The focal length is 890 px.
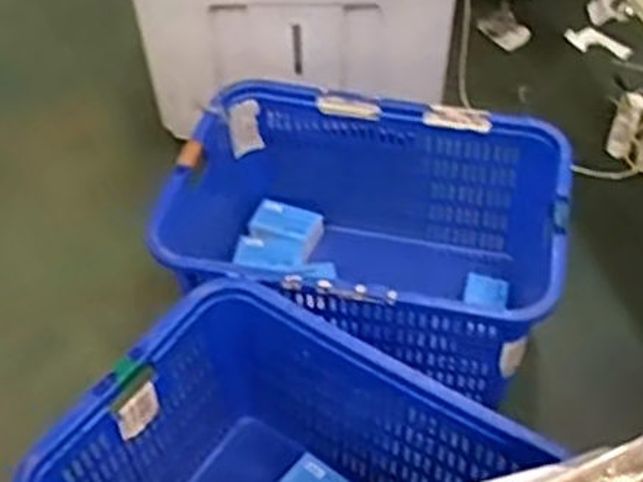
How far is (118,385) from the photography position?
1354mm

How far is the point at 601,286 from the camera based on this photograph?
175.5 centimetres

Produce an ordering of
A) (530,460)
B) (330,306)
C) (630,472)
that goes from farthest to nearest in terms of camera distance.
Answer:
(330,306) > (530,460) > (630,472)

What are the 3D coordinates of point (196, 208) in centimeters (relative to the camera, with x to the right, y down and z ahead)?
(-21.8, -5.7, 157.2)

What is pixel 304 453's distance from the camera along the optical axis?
1.524m

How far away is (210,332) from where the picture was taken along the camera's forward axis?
1.439m

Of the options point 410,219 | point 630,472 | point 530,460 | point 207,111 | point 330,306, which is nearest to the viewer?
point 630,472

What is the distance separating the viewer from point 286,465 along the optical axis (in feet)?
5.091

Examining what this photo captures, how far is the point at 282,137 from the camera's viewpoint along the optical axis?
1.813 meters

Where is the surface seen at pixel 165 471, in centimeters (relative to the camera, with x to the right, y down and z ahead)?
(-25.7, 38.1, 149.7)

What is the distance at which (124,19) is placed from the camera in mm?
2096

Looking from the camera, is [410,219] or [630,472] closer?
[630,472]

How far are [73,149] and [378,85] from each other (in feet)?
2.583

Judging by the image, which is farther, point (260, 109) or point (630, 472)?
point (260, 109)

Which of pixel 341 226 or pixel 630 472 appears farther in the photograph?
pixel 341 226

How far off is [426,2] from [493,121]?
282 millimetres

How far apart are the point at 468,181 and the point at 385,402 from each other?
1.854 feet

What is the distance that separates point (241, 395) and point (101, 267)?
0.754 meters

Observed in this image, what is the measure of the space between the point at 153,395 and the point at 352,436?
1.115 ft

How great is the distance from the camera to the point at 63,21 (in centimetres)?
221.8

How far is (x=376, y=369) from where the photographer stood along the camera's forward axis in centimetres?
134.6

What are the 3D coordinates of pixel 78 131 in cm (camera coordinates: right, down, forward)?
(-58.4, -26.5, 217.3)

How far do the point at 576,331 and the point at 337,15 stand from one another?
793mm
